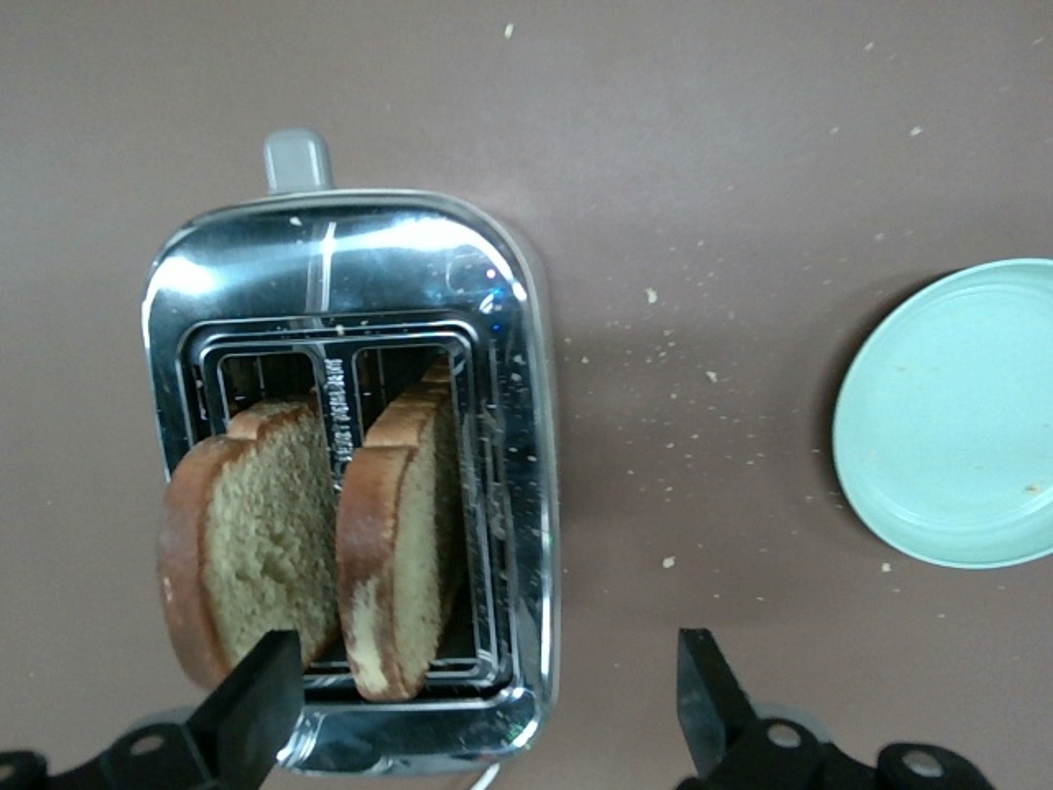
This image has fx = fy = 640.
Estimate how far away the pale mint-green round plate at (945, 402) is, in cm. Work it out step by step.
Real span: about 18.7 cm
Edges: (942, 280), (942, 563)
Span in the image = 563 - 280 = 283 px
Depth = focal length * real span / span in the image = 640 * 18.7 / 283 = 42.3 cm
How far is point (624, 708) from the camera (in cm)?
47.8
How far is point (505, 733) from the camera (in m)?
0.276
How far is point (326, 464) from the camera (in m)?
0.268
